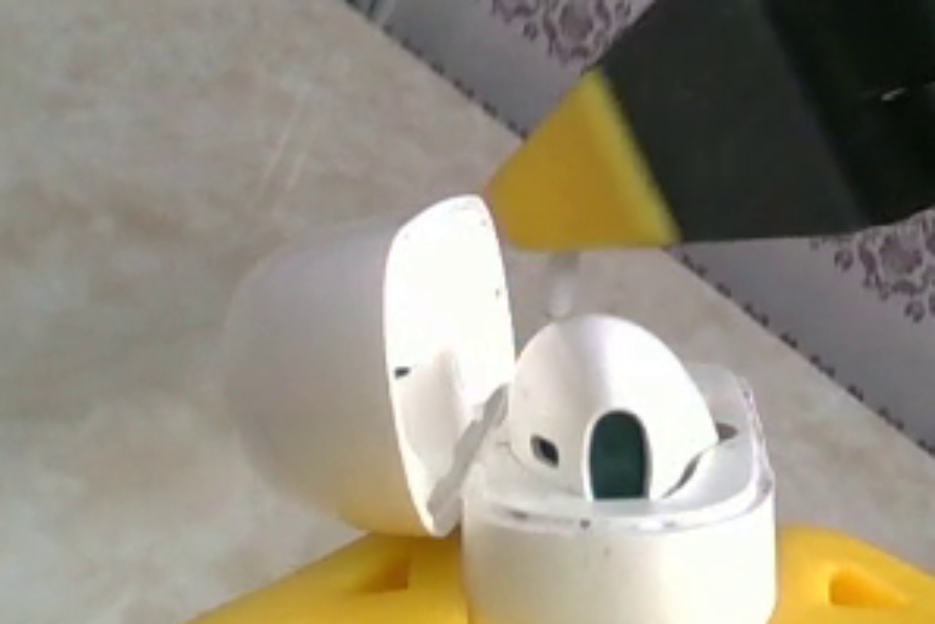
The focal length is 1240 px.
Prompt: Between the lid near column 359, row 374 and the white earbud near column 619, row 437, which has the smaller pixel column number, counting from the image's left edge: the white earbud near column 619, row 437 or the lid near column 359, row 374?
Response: The lid

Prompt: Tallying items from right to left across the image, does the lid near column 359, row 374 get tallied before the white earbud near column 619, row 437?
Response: No

